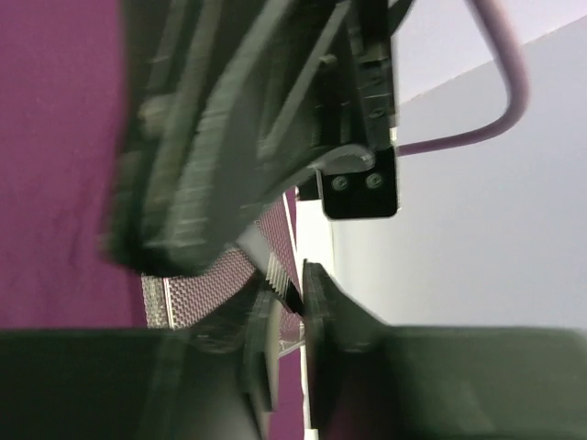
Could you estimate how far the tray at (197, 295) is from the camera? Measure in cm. The tray at (197, 295) sits about 51.1 cm away.
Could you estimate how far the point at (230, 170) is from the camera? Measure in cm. The point at (230, 170) sits about 6.5 cm away.
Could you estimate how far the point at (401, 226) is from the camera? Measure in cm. The point at (401, 226) sits about 77.6 cm away.
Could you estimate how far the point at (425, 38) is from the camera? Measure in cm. The point at (425, 38) sits about 66.8 cm away.
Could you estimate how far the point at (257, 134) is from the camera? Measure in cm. The point at (257, 134) sits about 7.6 cm away.
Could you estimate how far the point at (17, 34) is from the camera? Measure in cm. The point at (17, 34) sits about 41.2 cm away.
